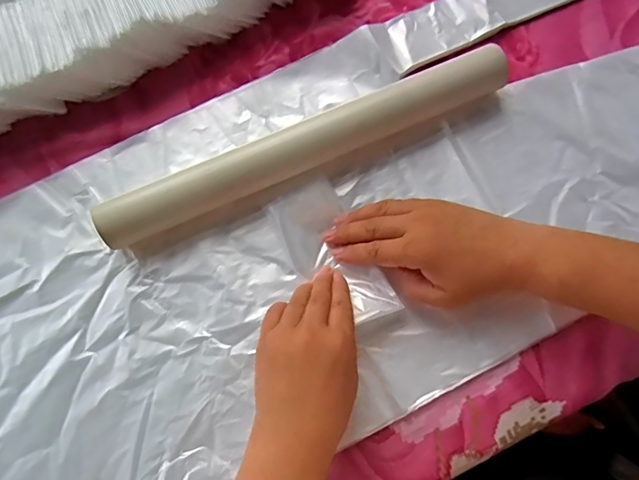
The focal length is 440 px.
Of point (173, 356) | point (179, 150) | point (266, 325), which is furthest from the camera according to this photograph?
point (179, 150)

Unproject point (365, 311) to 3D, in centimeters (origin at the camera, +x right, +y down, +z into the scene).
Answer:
(3.5, 5.5, 34.1)

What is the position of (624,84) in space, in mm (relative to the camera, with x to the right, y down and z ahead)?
(270, -138, 395)

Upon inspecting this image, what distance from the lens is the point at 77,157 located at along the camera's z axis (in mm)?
393

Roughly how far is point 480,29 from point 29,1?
1.318 feet

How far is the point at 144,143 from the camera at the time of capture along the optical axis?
1.260 ft

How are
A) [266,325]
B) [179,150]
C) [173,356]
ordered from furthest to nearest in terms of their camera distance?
[179,150] > [173,356] > [266,325]

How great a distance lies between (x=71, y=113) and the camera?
405 millimetres

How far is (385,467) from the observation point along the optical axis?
1.088 ft

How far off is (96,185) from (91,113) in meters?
0.079

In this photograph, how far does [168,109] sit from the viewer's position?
39.5cm

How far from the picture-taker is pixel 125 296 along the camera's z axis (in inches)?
14.10

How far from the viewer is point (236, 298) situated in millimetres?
358

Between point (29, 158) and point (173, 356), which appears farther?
point (29, 158)

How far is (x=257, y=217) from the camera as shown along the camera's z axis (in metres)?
0.371

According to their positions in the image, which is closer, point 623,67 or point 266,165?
point 266,165

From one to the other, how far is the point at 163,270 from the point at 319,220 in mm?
136

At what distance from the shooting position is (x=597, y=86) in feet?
1.296

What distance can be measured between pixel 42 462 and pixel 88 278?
14.0 cm

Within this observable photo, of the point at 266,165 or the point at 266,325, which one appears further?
the point at 266,165

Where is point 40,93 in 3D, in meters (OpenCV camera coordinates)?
(-0.240, -0.125, 0.375)

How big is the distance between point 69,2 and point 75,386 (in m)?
0.318

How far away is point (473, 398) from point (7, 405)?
36.0cm
